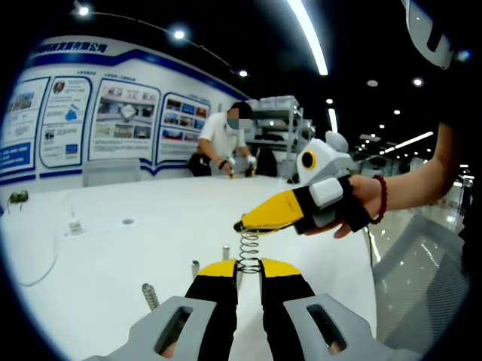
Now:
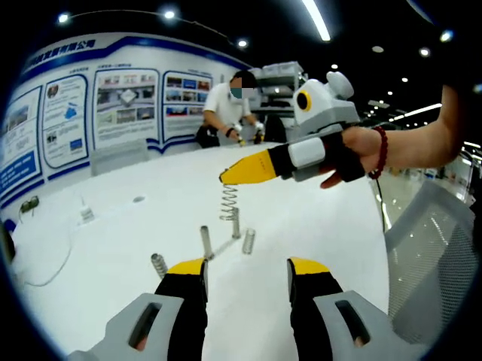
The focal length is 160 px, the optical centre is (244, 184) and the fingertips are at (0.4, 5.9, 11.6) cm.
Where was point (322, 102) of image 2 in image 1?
[326, 157]
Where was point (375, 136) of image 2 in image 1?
[375, 185]
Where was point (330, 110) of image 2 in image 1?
[333, 161]
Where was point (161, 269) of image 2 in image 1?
[151, 299]
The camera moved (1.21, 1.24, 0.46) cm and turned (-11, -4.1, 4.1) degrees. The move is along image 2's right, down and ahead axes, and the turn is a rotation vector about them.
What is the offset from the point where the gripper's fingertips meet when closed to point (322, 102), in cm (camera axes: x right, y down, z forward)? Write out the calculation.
Match in image 1: (326, 157)
Lens distortion: too large to triangulate
Depth ~ 14.3 cm
Right of the camera ~ 8.5 cm
Down from the camera ~ -8.9 cm
From the fingertips = (right, down, depth) - fingertips = (8.5, -8.9, 14.3) - (0.4, 5.9, 11.6) = (8.1, -14.8, 2.7) cm
If I closed now, would that point be between the fingertips? no
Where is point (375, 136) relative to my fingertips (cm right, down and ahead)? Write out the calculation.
Match in image 1: (375, 185)
Lens distortion: too large to triangulate
Depth ~ 14.3 cm
Right of the camera ~ 16.3 cm
Down from the camera ~ -6.0 cm
From the fingertips = (right, down, depth) - fingertips = (16.3, -6.0, 14.3) - (0.4, 5.9, 11.6) = (15.9, -11.9, 2.7) cm
If I closed now, would that point be between the fingertips? no
